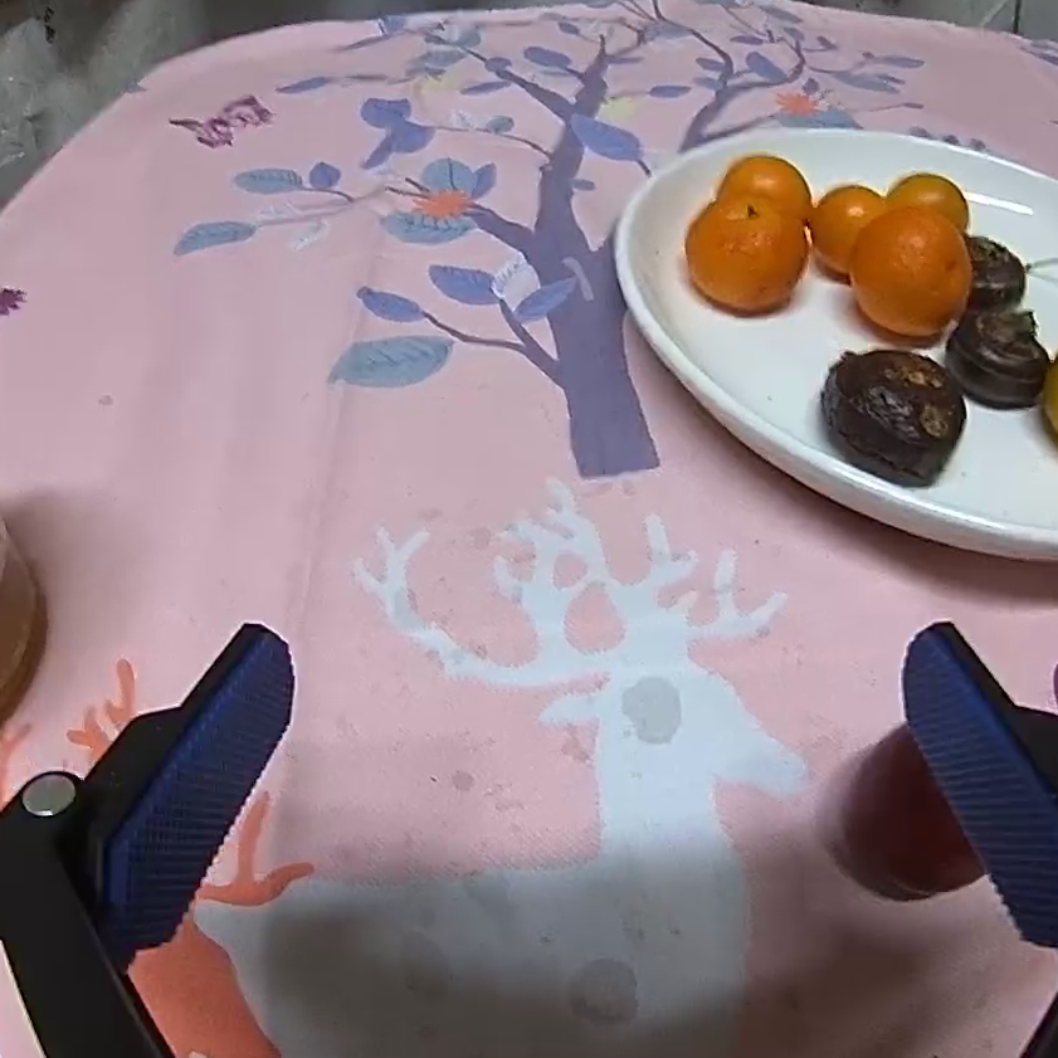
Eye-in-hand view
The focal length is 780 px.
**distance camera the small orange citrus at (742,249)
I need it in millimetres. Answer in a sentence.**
The range from the camera to the small orange citrus at (742,249) is 253 millimetres.

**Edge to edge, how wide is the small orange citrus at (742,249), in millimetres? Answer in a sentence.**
A gripper closing on the small orange citrus at (742,249) needs an opening of about 42 millimetres.

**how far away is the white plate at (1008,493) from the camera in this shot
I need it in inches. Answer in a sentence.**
The depth of the white plate at (1008,493) is 8.2 inches.

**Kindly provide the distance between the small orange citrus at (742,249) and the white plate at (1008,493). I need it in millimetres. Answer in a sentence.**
The estimated distance from the white plate at (1008,493) to the small orange citrus at (742,249) is 117 millimetres.

